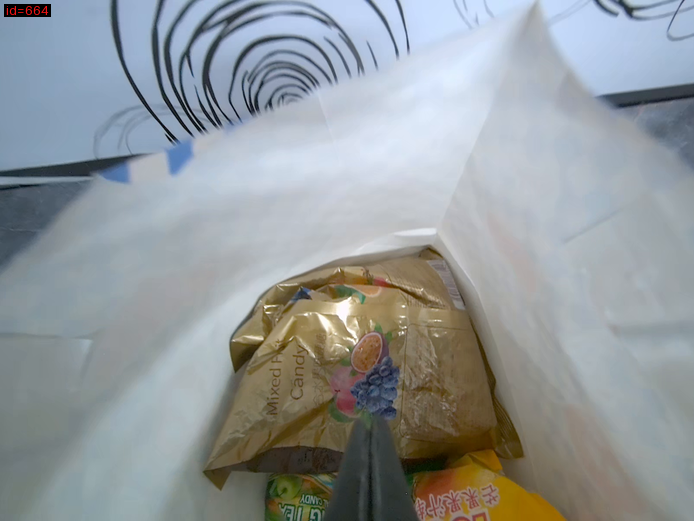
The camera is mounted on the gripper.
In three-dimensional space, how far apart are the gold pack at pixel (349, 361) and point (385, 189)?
Roughly 13.6 cm.
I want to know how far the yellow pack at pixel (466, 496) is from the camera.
Roughly 17.7 cm.
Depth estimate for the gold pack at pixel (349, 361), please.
Roughly 24.4 cm.
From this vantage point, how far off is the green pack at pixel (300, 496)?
Roughly 22.7 cm.
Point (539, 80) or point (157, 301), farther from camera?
Point (157, 301).
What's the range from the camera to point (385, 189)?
Roughly 18.7 cm.
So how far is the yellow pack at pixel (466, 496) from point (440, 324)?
Roughly 11.1 cm.
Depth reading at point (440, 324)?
Roughly 24.3 cm.
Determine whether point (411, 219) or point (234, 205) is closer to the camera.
Point (234, 205).
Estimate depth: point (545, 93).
Roughly 9.1 cm.
